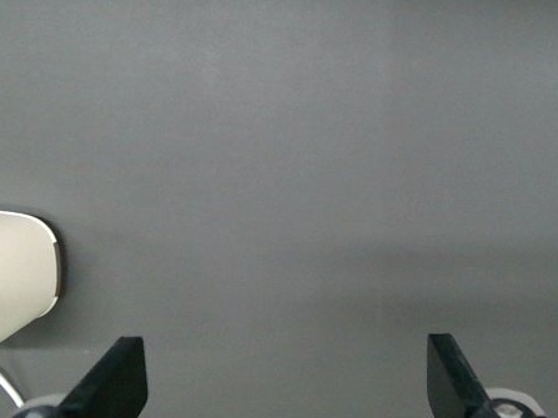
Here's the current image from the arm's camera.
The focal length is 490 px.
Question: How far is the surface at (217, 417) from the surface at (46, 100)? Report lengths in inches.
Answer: approximately 18.2 in

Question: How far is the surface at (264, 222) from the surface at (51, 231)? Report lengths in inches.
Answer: approximately 10.7 in

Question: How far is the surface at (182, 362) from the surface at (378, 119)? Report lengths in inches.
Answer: approximately 15.9 in

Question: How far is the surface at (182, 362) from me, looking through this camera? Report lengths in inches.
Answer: approximately 25.9 in

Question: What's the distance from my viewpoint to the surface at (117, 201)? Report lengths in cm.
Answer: approximately 62.7 cm

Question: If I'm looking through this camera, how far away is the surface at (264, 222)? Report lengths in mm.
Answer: approximately 613 mm

